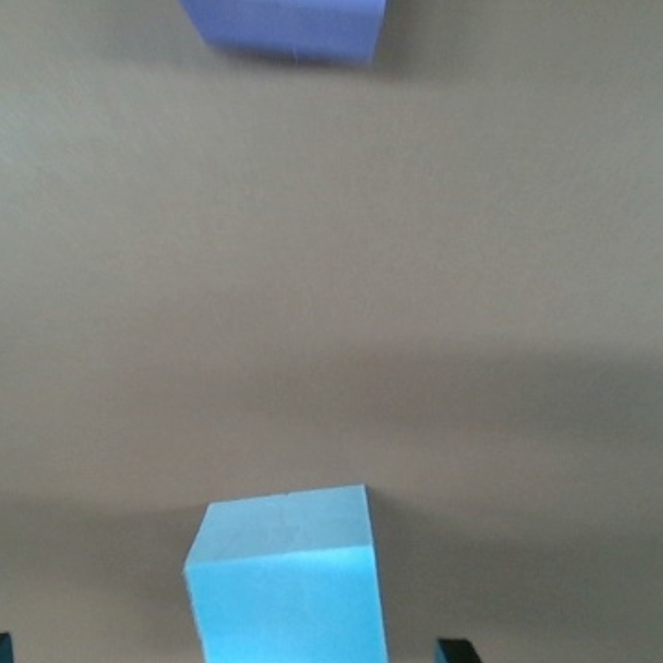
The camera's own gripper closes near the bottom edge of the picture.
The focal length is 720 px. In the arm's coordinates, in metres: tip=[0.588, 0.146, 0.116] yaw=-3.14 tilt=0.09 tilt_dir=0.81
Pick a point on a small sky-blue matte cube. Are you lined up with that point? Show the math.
Small sky-blue matte cube: pixel (292, 604)
Going straight down, the gripper lands at: (254, 542)
Error right in the picture ≈ 0.012 m
Error up in the picture ≈ -0.016 m
Picture right, in the arm's axes = (cos(yaw), sin(yaw)) = (cos(-3.14), sin(-3.14)) = (-1.000, -0.002)
Picture up, in the arm's axes = (-sin(yaw), cos(yaw)) = (0.002, -1.000)
Move = error right × picture right + error up × picture up = 0.012 × (-1.000, -0.002) + (-0.016) × (0.002, -1.000) = (-0.012, 0.016) m
Target = tip + move = (0.588, 0.146) + (-0.012, 0.016) = (0.576, 0.162) m
Length of the move = √((-0.012)² + 0.016²) = 0.02000 m
Lined up (within 0.02 m)? 0.02000 ≥ 0.02, so no
